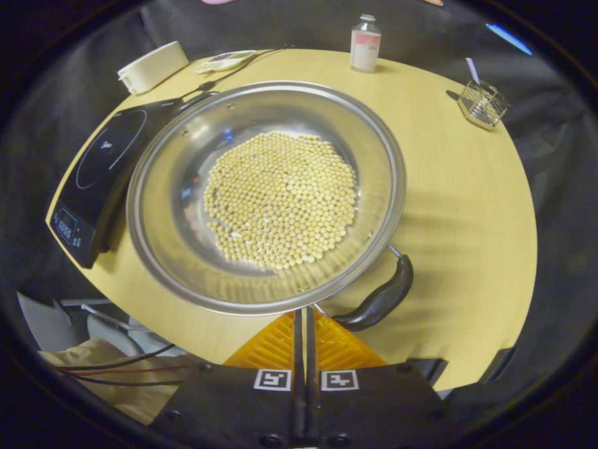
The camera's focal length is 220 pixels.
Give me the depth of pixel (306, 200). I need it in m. 0.226 metres
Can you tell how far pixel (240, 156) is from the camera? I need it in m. 0.249 metres
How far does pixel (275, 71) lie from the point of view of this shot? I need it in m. 0.377 metres
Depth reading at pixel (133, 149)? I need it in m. 0.236 metres
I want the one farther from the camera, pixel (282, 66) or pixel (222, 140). pixel (282, 66)
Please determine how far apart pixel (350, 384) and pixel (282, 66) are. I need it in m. 0.613 metres
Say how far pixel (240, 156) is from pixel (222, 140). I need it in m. 0.040 metres
